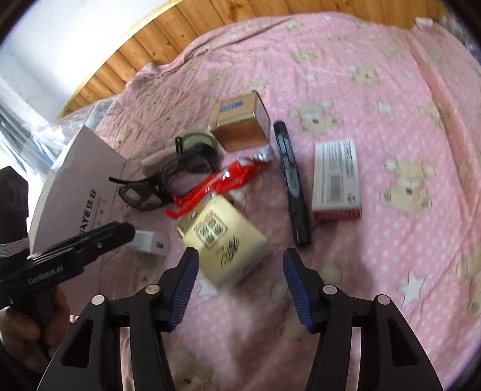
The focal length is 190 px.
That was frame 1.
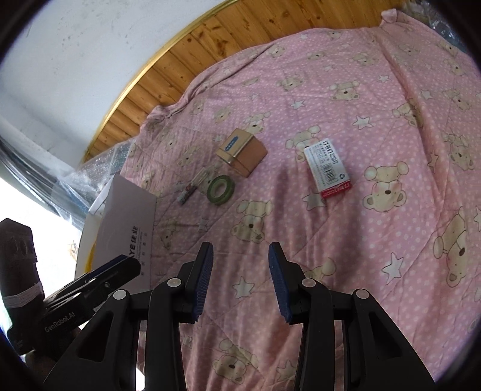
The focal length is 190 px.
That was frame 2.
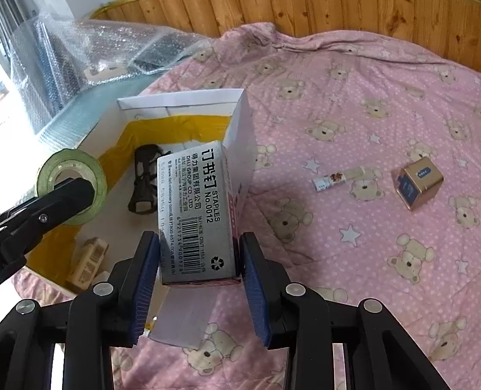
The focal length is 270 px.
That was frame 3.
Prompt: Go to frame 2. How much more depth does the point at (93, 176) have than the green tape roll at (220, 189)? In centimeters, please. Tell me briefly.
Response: Depth difference is 46.6 cm.

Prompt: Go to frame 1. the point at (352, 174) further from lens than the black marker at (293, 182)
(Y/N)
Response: N

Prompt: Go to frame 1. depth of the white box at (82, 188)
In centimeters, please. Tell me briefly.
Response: The depth is 23.1 cm.

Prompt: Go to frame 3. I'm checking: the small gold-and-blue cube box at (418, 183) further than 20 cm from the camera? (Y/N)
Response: Y

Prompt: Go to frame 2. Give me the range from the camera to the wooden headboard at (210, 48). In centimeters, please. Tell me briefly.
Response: Around 42.2 cm.

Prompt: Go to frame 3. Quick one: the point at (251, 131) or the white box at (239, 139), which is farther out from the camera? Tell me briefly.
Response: That would be the point at (251, 131).

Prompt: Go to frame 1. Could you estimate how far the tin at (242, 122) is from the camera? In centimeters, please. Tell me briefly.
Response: Looks like 17.8 cm.

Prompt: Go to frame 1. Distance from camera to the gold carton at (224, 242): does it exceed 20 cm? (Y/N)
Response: N

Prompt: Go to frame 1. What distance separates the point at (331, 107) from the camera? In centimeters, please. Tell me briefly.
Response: The point at (331, 107) sits about 19.1 cm away.

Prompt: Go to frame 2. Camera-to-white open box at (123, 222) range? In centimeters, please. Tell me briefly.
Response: Around 31.0 cm.

